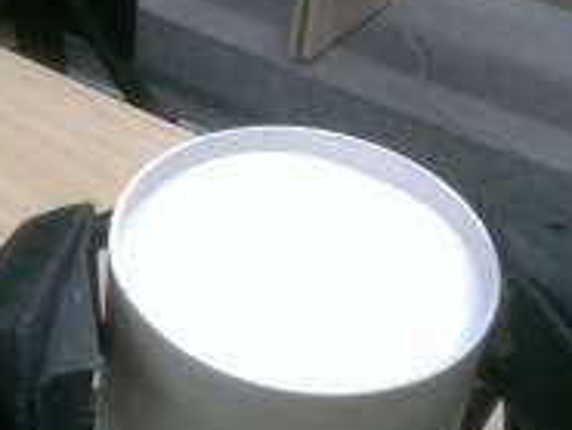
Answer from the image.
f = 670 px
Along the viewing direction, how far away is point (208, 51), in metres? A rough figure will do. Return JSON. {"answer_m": 1.74}
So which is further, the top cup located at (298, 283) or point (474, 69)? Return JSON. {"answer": "point (474, 69)"}
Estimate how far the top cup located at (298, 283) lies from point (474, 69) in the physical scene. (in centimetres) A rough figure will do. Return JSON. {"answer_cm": 182}
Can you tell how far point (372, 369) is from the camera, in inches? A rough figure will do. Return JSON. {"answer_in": 3}
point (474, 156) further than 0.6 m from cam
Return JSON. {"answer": true}
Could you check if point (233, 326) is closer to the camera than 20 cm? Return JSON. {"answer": true}
